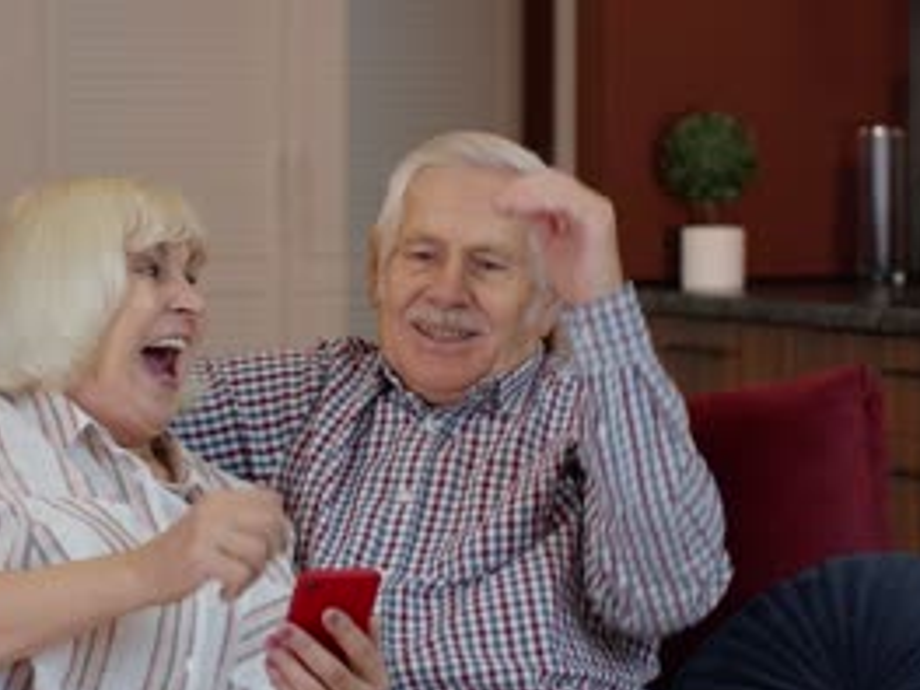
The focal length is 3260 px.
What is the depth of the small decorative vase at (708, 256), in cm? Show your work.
Edge pixels: (712, 224), (712, 296)
Real size ≈ 13.6 cm
Size in the image = 296 − 224 = 72 px
Distance = focal length × real size ÷ size in the image = 3260 × 13.6 ÷ 72 = 615.8 cm
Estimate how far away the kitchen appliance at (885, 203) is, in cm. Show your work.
Edge pixels: (882, 122), (883, 285)
Real size ≈ 31.2 cm
Size in the image = √((883 − 882)² + (285 − 122)²) = 163 px
Distance = focal length × real size ÷ size in the image = 3260 × 31.2 ÷ 163 = 624.0 cm
